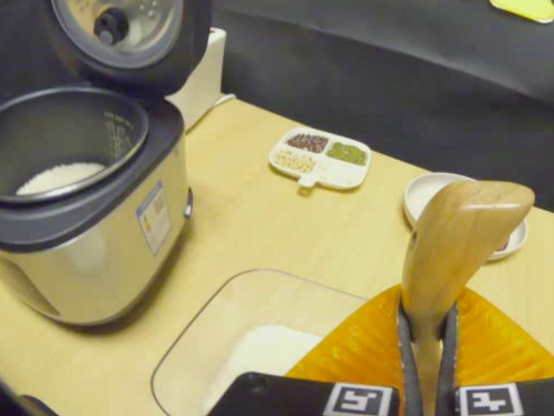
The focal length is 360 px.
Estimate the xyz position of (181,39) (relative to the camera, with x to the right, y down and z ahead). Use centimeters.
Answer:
(-9.6, -15.1, 26.9)

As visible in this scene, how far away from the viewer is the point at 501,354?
81 millimetres

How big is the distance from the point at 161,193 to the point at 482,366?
28.3cm

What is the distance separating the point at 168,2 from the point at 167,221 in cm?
21.6

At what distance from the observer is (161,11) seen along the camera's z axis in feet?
0.844

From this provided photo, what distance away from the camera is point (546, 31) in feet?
1.502

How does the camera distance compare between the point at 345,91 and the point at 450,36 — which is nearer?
the point at 450,36

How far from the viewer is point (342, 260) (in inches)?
16.49

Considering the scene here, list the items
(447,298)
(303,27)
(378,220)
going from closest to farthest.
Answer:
1. (447,298)
2. (378,220)
3. (303,27)

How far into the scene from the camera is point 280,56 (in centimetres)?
75.0

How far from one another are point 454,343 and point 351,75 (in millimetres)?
720

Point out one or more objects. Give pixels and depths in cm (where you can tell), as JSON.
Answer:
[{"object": "open rice cooker", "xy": [71, 208]}, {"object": "wooden spoon", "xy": [459, 241], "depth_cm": 9.4}]

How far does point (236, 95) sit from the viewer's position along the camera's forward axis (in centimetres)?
85.3

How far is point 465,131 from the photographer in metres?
0.645

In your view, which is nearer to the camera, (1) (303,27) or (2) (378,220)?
(2) (378,220)

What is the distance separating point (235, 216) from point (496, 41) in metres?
0.606

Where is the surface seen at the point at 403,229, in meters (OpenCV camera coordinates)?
(0.173, 0.035, 0.470)

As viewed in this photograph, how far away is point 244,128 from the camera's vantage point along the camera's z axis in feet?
2.165
